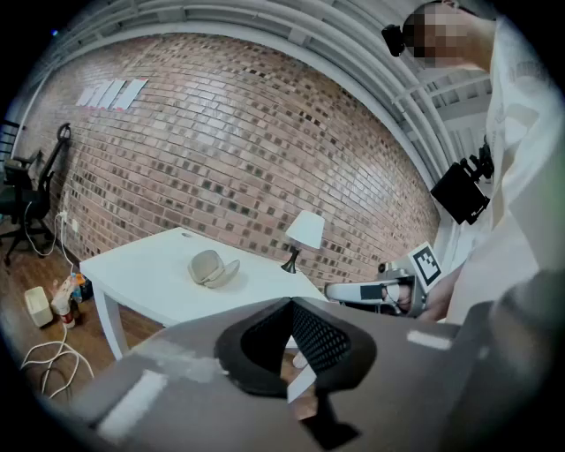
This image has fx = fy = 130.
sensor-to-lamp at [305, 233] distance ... 27.4 inches
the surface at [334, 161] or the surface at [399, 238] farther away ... The surface at [399, 238]
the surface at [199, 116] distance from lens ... 23.4 inches
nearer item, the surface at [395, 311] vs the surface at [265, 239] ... The surface at [395, 311]
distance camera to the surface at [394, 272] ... 6.9 inches
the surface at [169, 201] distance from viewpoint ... 24.8 inches
